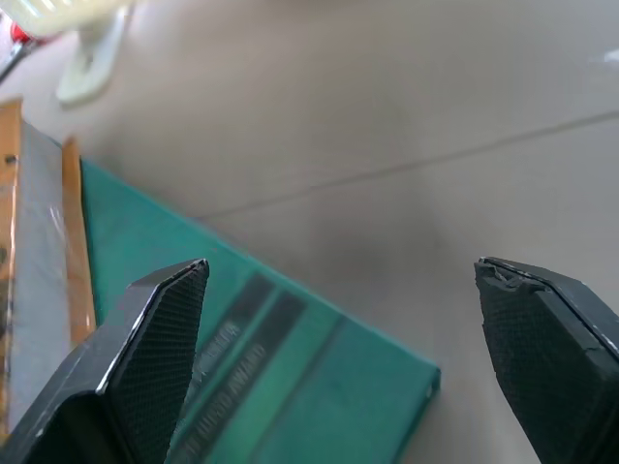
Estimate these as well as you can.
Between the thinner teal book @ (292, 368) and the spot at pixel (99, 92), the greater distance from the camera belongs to the spot at pixel (99, 92).
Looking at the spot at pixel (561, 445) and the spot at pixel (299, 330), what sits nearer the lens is the spot at pixel (561, 445).
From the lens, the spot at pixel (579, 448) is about 6.1 cm away.
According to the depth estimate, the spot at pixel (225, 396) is 11.5 cm from the camera.
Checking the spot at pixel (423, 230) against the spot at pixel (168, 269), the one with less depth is the spot at pixel (168, 269).
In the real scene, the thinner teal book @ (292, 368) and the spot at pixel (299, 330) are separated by 1.1 cm, point to point.
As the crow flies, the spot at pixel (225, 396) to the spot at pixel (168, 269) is 5.3 cm.
